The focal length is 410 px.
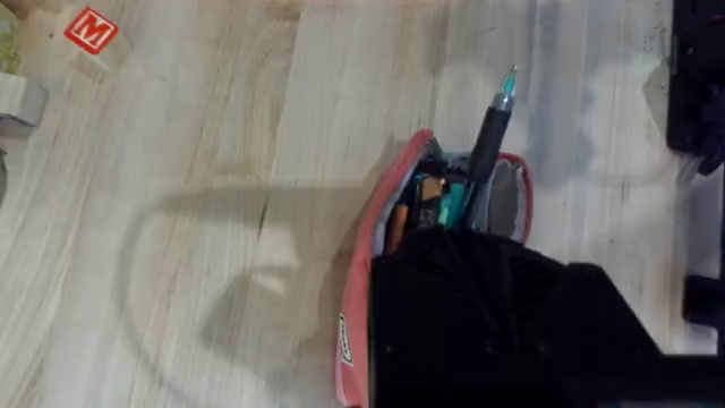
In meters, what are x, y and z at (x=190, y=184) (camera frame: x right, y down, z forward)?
(-0.138, -0.020, 0.339)

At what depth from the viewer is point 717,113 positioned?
0.408 meters

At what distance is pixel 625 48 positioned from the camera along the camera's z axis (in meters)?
0.423

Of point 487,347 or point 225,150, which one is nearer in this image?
point 487,347

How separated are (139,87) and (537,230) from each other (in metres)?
0.370

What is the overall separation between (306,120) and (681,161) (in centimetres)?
37.9

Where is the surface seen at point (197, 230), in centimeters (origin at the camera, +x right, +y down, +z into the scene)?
(-13.1, 1.8, 33.5)

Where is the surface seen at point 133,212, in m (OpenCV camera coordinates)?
(-0.180, 0.003, 0.329)

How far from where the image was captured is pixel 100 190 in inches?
12.88

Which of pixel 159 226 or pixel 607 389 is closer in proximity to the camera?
pixel 607 389

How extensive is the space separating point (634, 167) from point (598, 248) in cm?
9.3

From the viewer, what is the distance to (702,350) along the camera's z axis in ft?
1.311

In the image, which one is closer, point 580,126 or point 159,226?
point 159,226

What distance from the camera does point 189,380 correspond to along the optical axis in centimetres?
32.2

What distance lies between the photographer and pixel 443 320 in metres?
0.132

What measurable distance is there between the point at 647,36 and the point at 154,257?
521 millimetres

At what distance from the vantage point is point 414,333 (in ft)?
0.421

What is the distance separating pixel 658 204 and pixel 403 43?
0.297m

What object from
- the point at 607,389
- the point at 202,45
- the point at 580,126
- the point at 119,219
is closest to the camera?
the point at 607,389

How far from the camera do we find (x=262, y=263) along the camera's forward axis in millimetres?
340

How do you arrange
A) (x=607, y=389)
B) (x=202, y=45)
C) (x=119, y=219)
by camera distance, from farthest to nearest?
(x=202, y=45), (x=119, y=219), (x=607, y=389)

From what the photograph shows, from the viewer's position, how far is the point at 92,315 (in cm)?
31.6

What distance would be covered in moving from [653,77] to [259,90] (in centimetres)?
39.5
